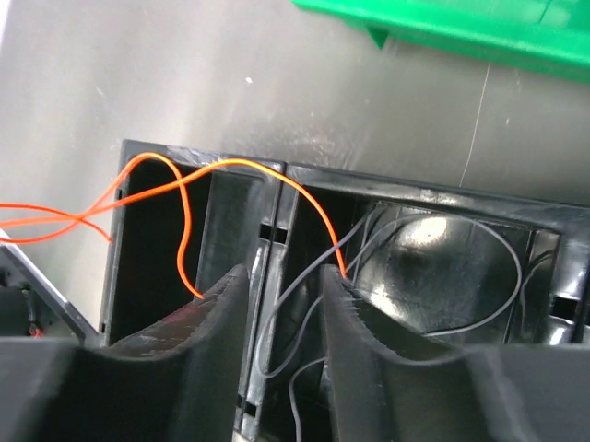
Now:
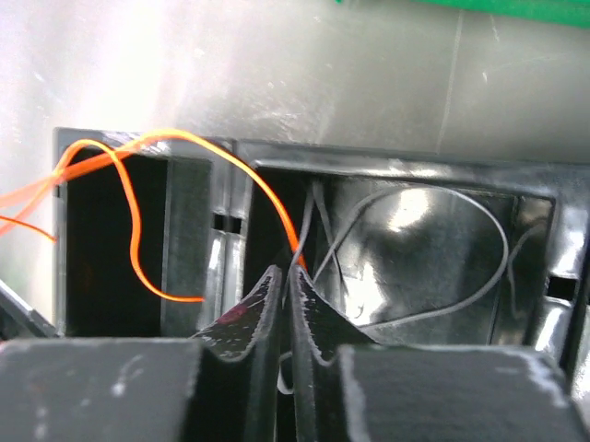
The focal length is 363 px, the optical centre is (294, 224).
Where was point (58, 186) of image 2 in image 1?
[120, 190]
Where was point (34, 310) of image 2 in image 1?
[69, 303]
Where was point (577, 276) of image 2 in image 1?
[578, 299]
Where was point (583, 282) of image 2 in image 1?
[582, 304]
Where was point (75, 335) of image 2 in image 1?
[117, 324]
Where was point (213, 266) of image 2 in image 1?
[255, 271]
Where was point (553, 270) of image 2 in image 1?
[557, 293]
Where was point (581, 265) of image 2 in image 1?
[582, 290]
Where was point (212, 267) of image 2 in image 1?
[254, 271]
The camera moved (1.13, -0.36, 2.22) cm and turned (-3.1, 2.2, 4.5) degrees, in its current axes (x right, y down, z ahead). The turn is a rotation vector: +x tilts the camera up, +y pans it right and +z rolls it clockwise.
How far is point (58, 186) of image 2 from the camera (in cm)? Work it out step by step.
In image 1: (120, 190)
Lens distortion: small
Without the rotation = (120, 190) rotated by (3.1, -2.2, -4.5) degrees = (99, 184)
Shift in x = 99 - 58 = 41 px
Pixels from centre = 99 - 294 = -195 px
Depth = (focal length * move right - pixels from centre * move ahead) / shift = (363 * 1.13 - (-195) * 2.22) / 41 = (410.19 - (-432.9)) / 41 = 843.09 / 41 = 20.6 cm
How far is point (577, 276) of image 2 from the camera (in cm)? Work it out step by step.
In image 1: (578, 299)
Lens distortion: small
Without the rotation = (578, 299) rotated by (3.1, -2.2, -4.5) degrees = (558, 256)
Shift in y = 256 - 276 = -20 px
Pixels from centre = 256 - 224 = 32 px
Depth = (focal length * move down - pixels from centre * move ahead) / shift = (363 * (-0.36) - 32 * 2.22) / (-20) = (-130.68 - 71.04) / (-20) = -201.72 / (-20) = 10.1 cm
